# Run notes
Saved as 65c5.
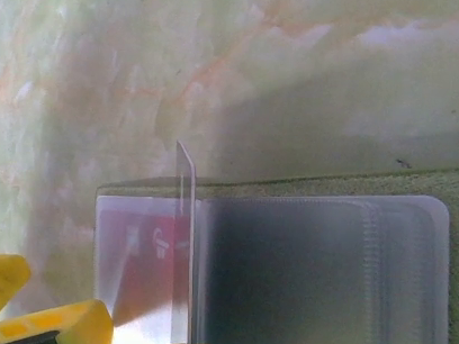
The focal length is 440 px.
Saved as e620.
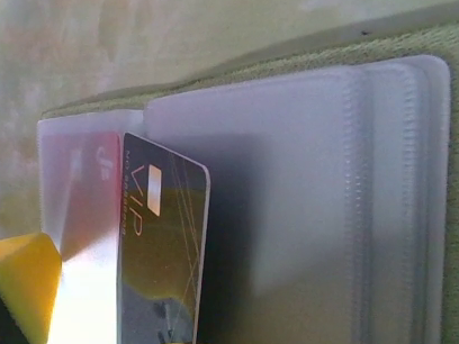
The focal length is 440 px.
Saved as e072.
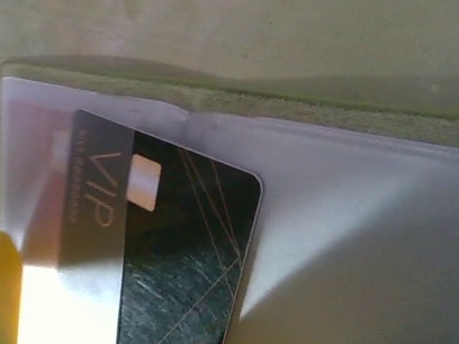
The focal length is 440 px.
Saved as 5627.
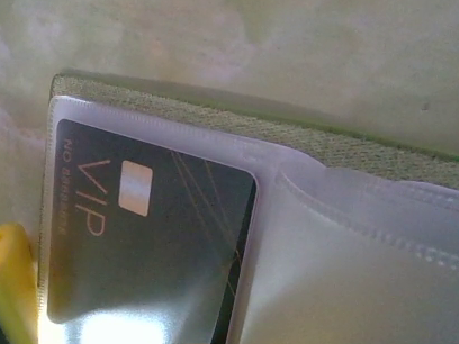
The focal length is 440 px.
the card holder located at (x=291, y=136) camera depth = 8 centimeters
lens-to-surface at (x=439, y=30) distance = 7 centimeters
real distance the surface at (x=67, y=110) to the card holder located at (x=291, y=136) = 6 centimeters
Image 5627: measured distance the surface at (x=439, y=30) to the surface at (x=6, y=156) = 12 centimeters
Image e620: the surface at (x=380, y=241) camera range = 8 centimeters
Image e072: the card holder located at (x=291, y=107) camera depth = 9 centimeters
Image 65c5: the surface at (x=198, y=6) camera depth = 16 centimeters
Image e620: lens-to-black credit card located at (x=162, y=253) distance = 10 centimeters
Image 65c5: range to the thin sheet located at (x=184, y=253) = 15 centimeters
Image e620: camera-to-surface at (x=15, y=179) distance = 20 centimeters
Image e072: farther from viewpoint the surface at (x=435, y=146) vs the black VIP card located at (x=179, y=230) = the black VIP card located at (x=179, y=230)
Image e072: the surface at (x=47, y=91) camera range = 12 centimeters
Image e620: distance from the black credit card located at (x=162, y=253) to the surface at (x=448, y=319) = 6 centimeters
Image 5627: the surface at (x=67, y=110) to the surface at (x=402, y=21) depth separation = 3 centimeters
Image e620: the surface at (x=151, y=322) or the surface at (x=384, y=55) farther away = the surface at (x=151, y=322)
